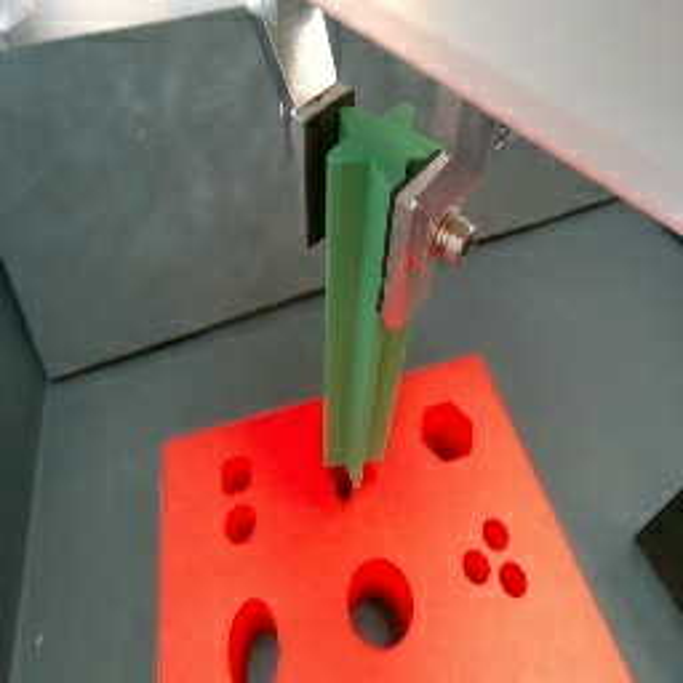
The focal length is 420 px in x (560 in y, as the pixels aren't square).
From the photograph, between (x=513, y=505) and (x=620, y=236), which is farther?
(x=620, y=236)

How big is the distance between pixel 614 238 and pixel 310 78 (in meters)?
0.459

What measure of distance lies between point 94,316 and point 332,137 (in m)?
0.317

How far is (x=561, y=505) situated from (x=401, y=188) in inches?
10.57

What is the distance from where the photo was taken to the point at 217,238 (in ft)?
1.274

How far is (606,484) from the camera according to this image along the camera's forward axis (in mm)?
312

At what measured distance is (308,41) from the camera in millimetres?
124

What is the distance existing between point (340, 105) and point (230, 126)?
28.3cm

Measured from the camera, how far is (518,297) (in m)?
0.414

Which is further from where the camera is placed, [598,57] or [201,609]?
[201,609]

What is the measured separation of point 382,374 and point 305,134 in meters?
0.083

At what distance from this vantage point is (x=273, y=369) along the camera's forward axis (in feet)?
1.228

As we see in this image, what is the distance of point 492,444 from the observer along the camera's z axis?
0.275 meters

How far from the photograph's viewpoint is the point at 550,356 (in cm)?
37.5

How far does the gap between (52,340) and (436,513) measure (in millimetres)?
337

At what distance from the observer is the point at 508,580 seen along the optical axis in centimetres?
24.0

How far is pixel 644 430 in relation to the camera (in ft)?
1.099

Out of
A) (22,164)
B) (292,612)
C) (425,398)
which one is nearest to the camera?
(292,612)

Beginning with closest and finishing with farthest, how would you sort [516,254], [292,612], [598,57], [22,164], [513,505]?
1. [598,57]
2. [292,612]
3. [513,505]
4. [22,164]
5. [516,254]

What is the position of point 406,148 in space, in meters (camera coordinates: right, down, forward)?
(0.022, -0.044, 0.124)

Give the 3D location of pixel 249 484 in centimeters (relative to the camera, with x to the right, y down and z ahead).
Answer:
(-5.8, 7.2, 28.6)

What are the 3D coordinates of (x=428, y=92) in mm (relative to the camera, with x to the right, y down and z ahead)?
(96, -191, 420)

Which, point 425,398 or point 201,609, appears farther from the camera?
point 425,398
